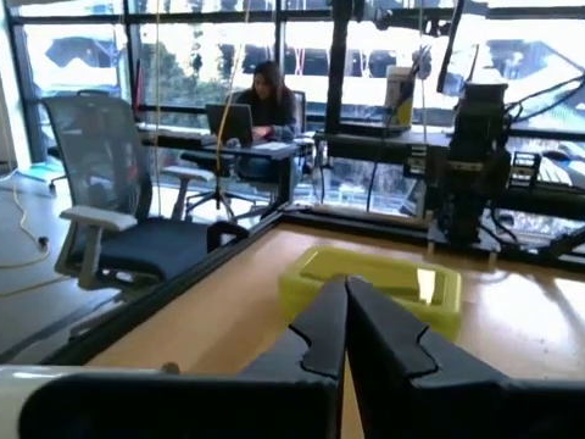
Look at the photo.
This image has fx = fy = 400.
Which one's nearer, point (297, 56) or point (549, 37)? point (549, 37)
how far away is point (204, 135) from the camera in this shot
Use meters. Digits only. 2.41
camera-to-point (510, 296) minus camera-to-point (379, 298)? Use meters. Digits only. 0.48
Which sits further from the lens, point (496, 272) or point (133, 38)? point (133, 38)
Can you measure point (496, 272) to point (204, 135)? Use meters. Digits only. 2.05
